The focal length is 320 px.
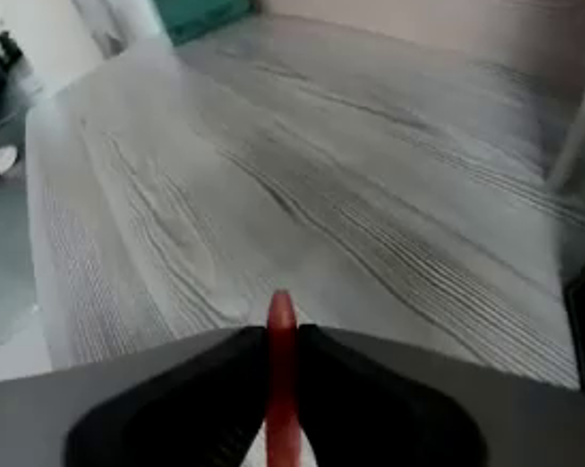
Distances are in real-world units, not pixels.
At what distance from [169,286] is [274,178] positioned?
0.352ft

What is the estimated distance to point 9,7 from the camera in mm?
742

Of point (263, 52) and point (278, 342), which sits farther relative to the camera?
point (263, 52)

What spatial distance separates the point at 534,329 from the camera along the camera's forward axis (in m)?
0.141

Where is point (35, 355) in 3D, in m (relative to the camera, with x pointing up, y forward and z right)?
(-0.397, 0.804, -0.757)

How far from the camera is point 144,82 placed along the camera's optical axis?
1.306 feet

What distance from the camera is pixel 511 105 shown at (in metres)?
0.225

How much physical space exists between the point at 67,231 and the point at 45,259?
31 millimetres

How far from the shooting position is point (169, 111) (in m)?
0.329

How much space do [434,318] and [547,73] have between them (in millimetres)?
248

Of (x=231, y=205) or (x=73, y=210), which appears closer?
(x=231, y=205)

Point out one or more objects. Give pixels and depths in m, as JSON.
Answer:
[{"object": "tabletop", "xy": [229, 163], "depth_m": 0.258}]

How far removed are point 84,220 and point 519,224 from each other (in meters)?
0.334

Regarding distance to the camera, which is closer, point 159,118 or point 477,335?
point 477,335

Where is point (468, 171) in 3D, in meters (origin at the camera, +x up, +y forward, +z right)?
(0.039, 0.202, 0.121)

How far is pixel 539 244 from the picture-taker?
163 millimetres

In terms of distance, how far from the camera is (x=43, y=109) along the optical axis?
1.463 ft

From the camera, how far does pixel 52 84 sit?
1.039 metres
